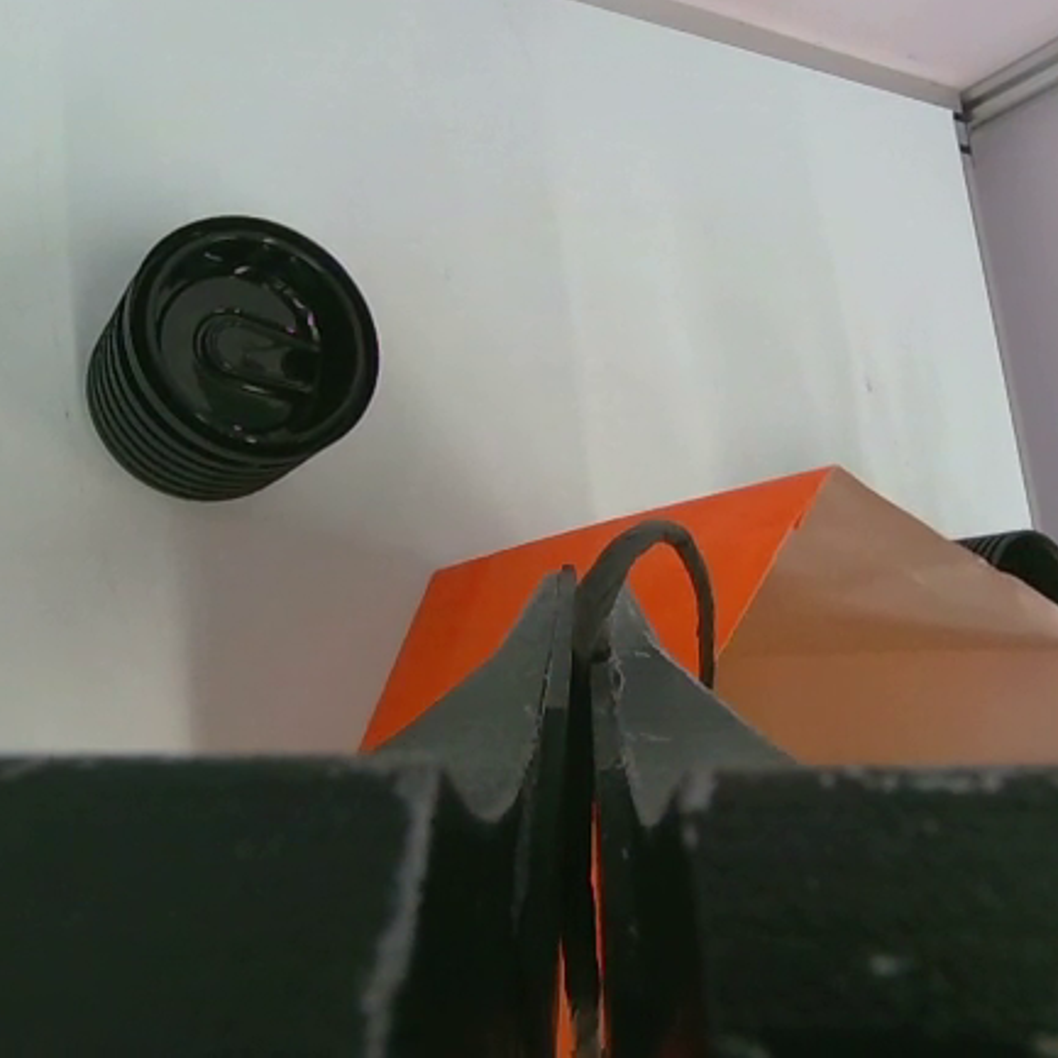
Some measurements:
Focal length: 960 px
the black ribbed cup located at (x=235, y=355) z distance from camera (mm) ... 347
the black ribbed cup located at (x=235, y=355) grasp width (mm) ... 87
